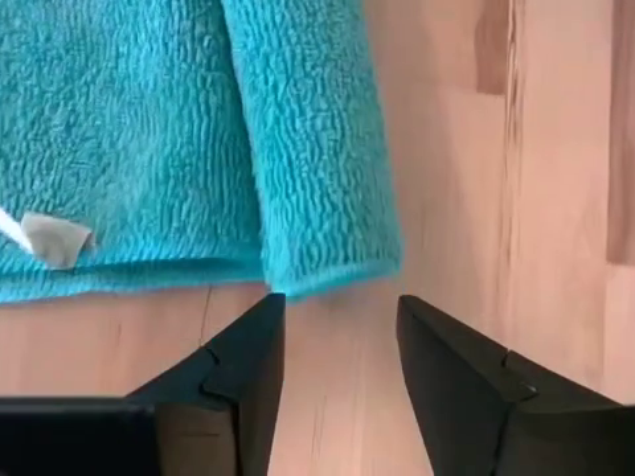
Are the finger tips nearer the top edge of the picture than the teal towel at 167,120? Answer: no
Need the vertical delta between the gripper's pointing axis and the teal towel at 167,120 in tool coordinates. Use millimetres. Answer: up 45
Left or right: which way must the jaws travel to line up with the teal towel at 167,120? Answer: left
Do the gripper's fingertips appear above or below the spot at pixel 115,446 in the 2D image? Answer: above
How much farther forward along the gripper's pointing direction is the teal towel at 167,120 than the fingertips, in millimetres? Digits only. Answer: 37
